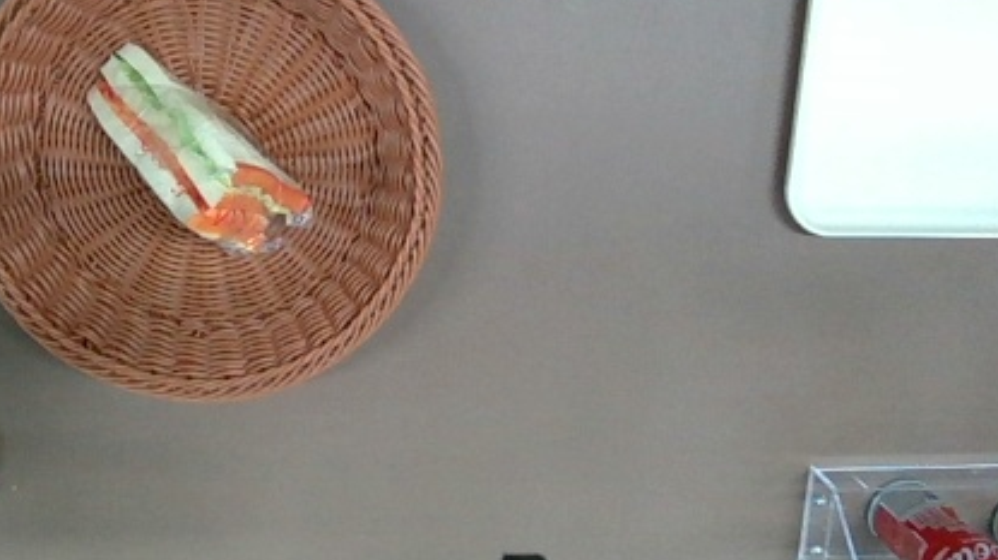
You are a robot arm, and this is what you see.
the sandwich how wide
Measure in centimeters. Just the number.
6.0
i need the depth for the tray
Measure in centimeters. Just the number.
61.6
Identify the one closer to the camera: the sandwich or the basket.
sandwich
